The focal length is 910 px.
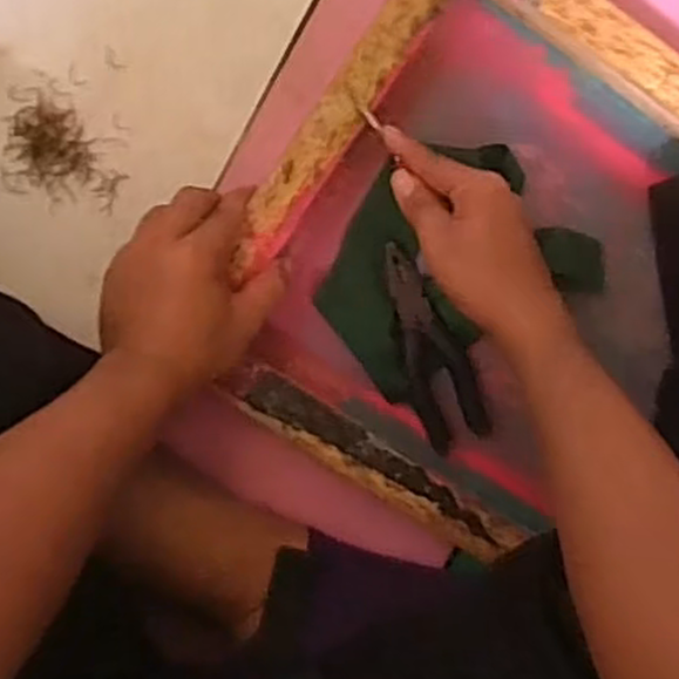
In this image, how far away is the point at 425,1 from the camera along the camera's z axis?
61.7cm

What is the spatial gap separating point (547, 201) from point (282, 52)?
8.63 inches

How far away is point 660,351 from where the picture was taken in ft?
2.117

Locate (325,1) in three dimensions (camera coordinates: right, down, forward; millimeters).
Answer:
(-8, -235, 645)

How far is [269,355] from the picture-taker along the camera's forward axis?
0.653 meters

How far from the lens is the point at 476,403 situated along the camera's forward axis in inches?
25.31

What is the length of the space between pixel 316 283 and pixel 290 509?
0.532ft

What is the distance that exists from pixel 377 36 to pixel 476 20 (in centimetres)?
7.9

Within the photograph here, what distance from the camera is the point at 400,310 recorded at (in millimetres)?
645

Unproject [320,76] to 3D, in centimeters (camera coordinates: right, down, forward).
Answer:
(-1.2, -18.4, 64.9)

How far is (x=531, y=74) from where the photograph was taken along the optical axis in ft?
2.128

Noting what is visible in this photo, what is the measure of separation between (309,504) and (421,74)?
1.054 ft

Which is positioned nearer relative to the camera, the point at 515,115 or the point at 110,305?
the point at 110,305

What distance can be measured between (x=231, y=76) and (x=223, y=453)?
0.261m

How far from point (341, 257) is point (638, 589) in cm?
31.6

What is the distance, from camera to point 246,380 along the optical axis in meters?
0.621

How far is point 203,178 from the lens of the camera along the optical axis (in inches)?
25.39

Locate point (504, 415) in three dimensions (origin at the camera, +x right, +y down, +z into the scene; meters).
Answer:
(0.118, 0.054, 0.638)

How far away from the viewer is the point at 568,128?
654 mm
